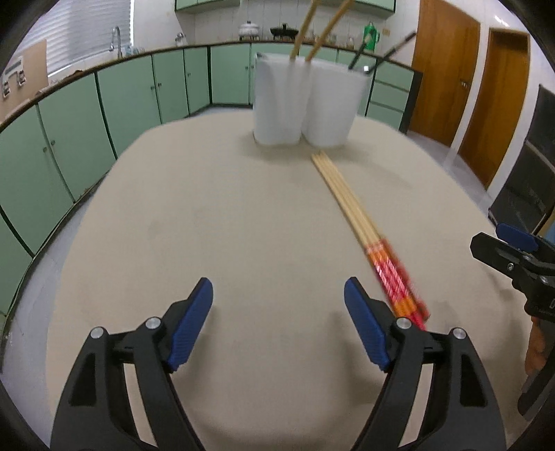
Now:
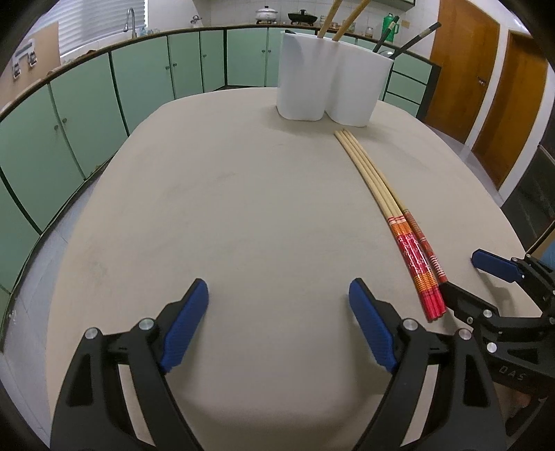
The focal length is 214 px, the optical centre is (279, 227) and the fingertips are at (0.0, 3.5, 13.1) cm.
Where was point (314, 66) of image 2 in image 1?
[287, 90]
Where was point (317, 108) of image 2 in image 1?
[294, 132]
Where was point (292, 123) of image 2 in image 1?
[269, 150]
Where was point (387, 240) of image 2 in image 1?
[363, 268]
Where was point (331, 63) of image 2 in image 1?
[305, 86]
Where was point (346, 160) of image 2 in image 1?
[322, 186]
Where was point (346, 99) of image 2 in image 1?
[322, 121]
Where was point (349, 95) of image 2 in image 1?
[325, 117]
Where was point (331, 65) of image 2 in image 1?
[304, 88]
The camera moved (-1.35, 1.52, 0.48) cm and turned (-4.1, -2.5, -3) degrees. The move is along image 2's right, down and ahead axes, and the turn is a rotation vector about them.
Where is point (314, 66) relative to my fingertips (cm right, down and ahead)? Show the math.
In image 1: (287, 90)
Lens distortion: too large to triangulate
Estimated depth ≈ 20.0 cm
Right of the camera ≈ 4.2 cm
Down from the camera ≈ -19.3 cm
Offset = (right, down, depth) - fingertips = (4.2, -19.3, 20.0) - (0.0, 3.5, 13.1) = (4.2, -22.8, 6.9) cm
Between the fingers? no
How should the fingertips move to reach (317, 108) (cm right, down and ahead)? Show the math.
In image 1: (294, 132)
Lens distortion: too large to triangulate
Estimated depth ≈ 25.9 cm
Right of the camera ≈ 5.3 cm
Down from the camera ≈ -16.3 cm
Offset = (right, down, depth) - fingertips = (5.3, -16.3, 25.9) - (0.0, 3.5, 13.1) = (5.3, -19.8, 12.8) cm
Between the fingers? no
